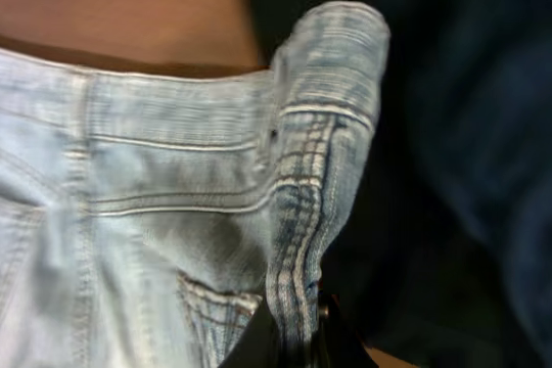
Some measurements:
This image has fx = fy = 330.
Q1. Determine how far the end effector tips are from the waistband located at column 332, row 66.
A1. 7.5cm, roughly.

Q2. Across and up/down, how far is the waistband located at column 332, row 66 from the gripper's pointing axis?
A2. Move the gripper 0.9cm right and 6.1cm up.

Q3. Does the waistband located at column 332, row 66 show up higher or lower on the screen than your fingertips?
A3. In the shot, the waistband located at column 332, row 66 appears higher than the fingertips.

